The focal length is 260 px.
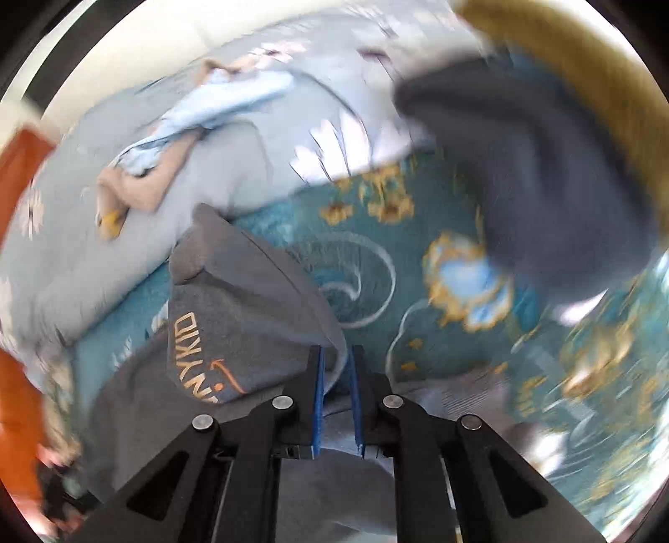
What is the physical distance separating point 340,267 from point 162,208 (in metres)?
0.254

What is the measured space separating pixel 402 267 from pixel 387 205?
67 millimetres

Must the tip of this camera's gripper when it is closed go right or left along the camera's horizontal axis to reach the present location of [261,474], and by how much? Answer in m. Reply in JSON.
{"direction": "left", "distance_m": 0.018}

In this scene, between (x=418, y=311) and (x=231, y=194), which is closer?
(x=418, y=311)

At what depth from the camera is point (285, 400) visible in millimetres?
77

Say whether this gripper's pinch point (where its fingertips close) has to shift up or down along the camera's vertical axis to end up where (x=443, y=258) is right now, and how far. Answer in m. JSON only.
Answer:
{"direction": "up", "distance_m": 0.061}

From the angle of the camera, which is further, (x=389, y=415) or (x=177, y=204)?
(x=177, y=204)

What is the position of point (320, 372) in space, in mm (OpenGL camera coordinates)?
(-5, -34, -97)

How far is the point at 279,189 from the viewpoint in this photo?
26.8 centimetres

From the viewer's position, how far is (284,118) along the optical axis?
0.261 metres

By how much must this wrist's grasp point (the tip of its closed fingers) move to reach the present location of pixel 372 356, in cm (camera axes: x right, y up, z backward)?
(3.0, -2.1, -7.4)

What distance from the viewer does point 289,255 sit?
253mm

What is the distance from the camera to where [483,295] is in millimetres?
192

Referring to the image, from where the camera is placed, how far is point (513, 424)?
0.495 feet

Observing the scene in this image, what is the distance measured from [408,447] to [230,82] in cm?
46.7

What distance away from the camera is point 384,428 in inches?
2.74

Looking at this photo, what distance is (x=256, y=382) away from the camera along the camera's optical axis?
160 millimetres

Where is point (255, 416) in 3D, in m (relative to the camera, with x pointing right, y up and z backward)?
(-0.024, -0.040, -0.069)

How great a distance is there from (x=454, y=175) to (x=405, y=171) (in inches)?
2.07

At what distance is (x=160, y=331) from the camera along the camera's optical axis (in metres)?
0.258

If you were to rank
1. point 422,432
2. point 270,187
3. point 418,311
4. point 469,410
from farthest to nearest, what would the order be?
point 270,187 → point 418,311 → point 469,410 → point 422,432

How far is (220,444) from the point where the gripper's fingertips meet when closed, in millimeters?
78

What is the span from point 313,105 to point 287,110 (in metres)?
0.033

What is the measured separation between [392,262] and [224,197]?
8.09 inches

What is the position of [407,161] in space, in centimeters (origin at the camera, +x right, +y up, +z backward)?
(7.8, 13.3, -24.5)

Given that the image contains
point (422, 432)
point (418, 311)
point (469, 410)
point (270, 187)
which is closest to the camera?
point (422, 432)

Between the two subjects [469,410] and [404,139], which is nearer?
[469,410]
